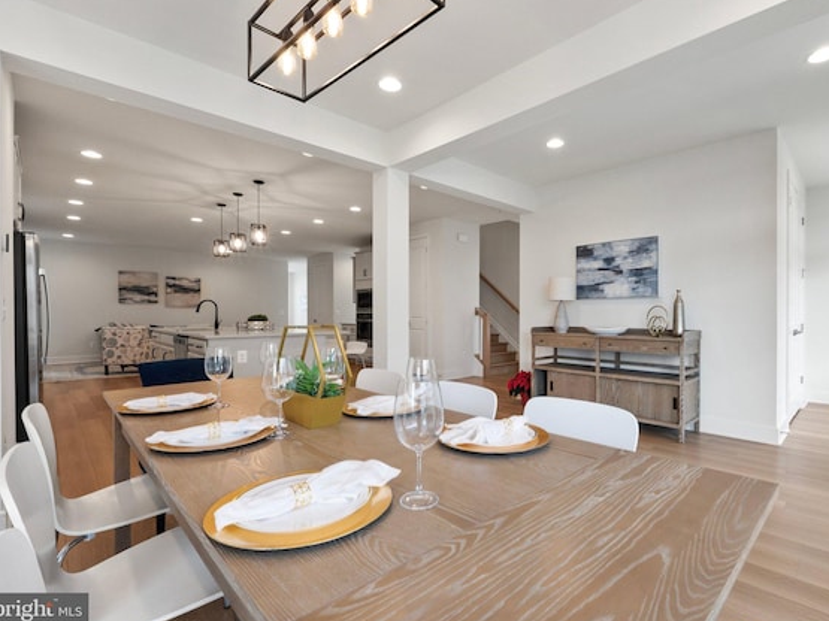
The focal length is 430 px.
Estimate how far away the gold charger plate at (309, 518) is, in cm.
69.9
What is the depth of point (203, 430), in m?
1.233
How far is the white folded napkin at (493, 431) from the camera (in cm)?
121.8
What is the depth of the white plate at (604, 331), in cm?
405.7
